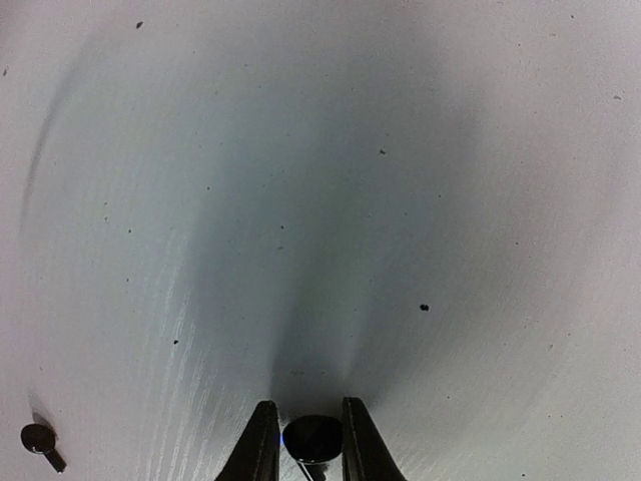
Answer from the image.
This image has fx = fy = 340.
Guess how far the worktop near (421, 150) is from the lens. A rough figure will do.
8 cm.
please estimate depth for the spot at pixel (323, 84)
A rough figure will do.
8 cm.
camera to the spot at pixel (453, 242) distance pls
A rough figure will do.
8 cm.
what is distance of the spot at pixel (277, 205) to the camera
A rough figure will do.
9 cm.
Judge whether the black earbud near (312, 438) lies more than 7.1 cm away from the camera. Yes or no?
Yes.
